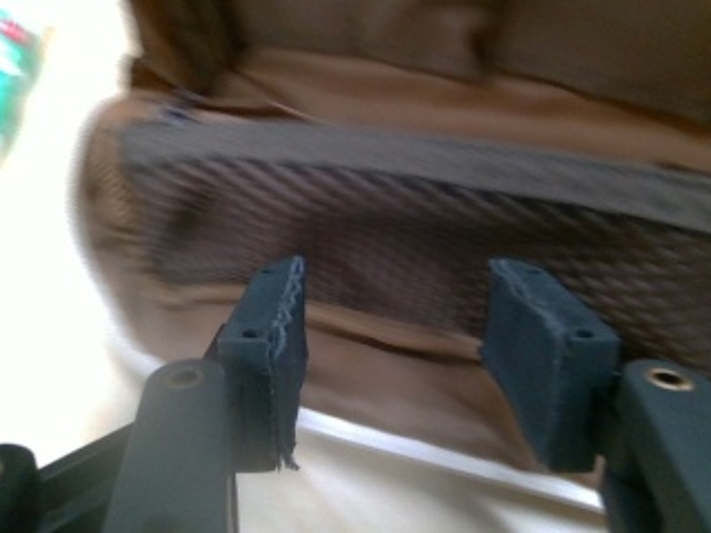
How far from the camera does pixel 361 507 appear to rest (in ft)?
0.387

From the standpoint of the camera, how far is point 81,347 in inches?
5.56

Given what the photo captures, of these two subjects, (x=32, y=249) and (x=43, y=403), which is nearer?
(x=43, y=403)

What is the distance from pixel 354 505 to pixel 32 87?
0.685ft

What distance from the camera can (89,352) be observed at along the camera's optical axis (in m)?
0.140

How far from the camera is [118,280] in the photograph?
0.147 metres

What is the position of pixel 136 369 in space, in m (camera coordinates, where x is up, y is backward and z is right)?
(-0.029, -0.133, -0.061)

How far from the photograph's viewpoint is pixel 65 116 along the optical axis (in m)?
0.192

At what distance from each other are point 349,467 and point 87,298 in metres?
0.095

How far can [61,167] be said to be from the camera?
0.583 ft

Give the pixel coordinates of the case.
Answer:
(418, 256)

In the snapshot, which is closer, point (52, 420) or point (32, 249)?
point (52, 420)

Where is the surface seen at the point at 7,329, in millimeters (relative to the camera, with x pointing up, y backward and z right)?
(-19, -145, -105)

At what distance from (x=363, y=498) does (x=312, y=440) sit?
19 millimetres

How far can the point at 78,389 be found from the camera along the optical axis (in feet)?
0.442

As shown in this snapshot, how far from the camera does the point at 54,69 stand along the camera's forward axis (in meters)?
0.207

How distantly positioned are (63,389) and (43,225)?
0.062m
